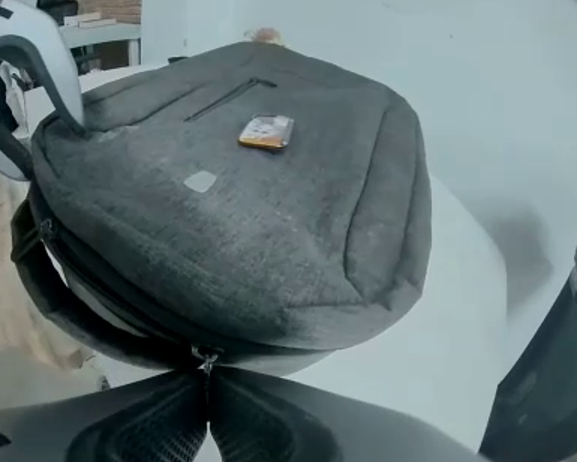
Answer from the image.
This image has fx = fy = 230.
Q1. For my depth test, please say which of the spot at (351, 261) and the spot at (165, 410) is the farther object.
A1. The spot at (351, 261) sits farther back.

Q2. depth check: the spot at (327, 98) vs the bag near (246, 206), which is farther
A2. The spot at (327, 98) is more distant.

Q3. camera to the spot at (87, 327) distance pls
Measure in meters.
A3. Roughly 0.081m from the viewpoint.

Q4. How far from the camera would you say the spot at (146, 336) is? Measure in meters.
A4. It's roughly 0.090m from the lens.

Q5. Quick check: how far is the bag near (246, 206) from the spot at (351, 261)? Measure in meters.
A5. Roughly 0.075m in a straight line.

